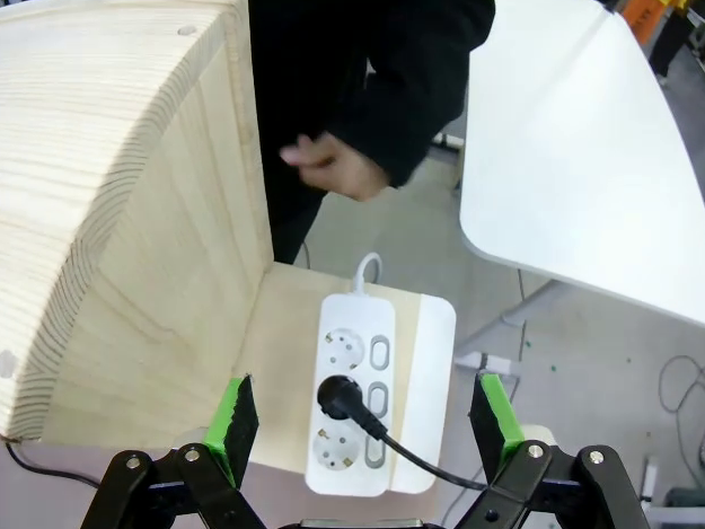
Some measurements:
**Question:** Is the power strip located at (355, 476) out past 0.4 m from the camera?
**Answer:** nope

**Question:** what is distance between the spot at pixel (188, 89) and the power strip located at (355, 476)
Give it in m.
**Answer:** 0.301

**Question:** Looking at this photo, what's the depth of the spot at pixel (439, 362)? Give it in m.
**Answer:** 0.395

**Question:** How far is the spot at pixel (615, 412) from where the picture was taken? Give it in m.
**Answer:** 1.340

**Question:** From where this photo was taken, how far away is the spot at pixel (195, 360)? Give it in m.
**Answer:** 0.257

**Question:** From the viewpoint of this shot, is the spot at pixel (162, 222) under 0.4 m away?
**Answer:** yep

